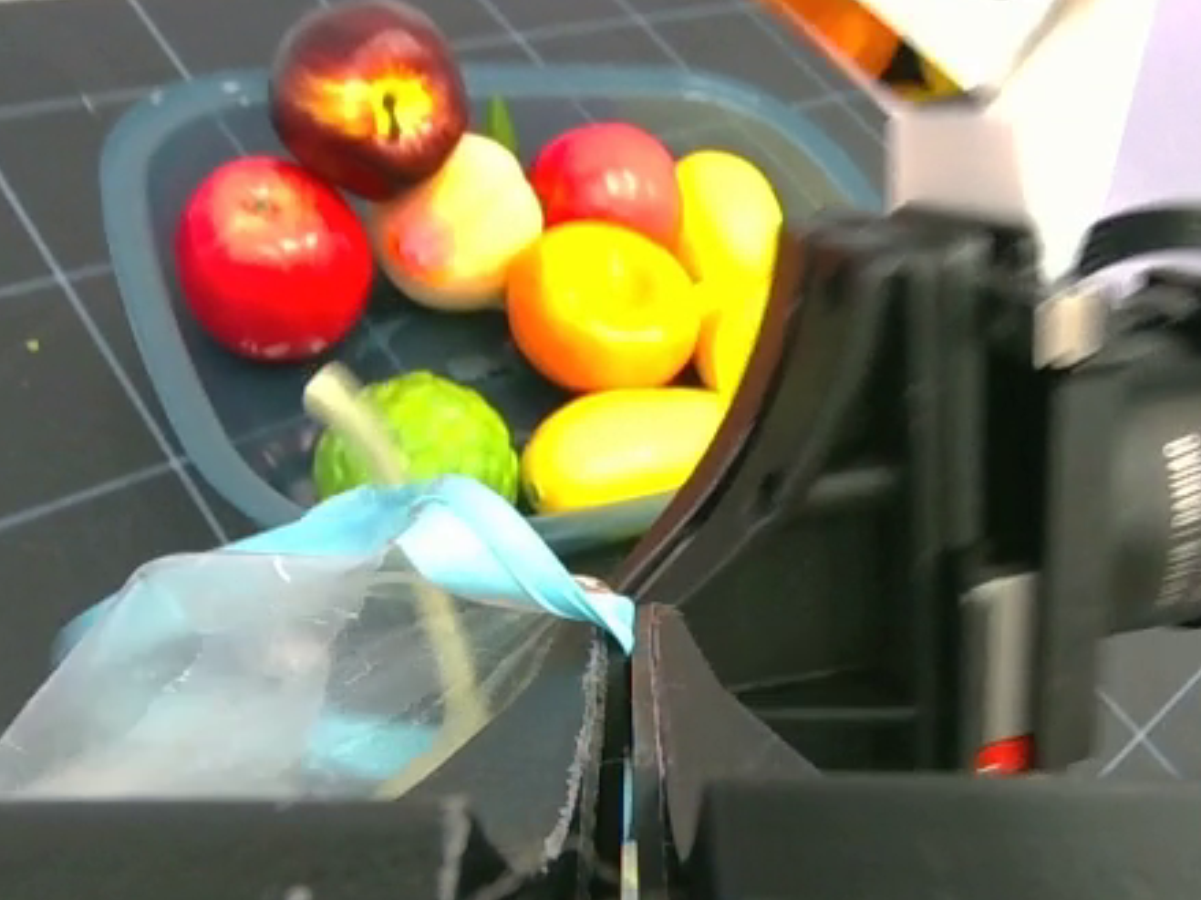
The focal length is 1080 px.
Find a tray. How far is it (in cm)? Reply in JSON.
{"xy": [264, 425], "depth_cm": 44.7}
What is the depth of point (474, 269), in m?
0.467
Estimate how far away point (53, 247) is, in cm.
46.5
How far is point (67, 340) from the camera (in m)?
0.441
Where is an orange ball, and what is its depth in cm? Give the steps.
Location: (600, 302)
Edge pixels: (507, 307), (701, 307)
Apparent size = 701 - 507 = 194 px
Physical size ~ 8.8 cm
Distance = focal length * physical size / apparent size = 1080 * 8.8 / 194 = 49.0 cm
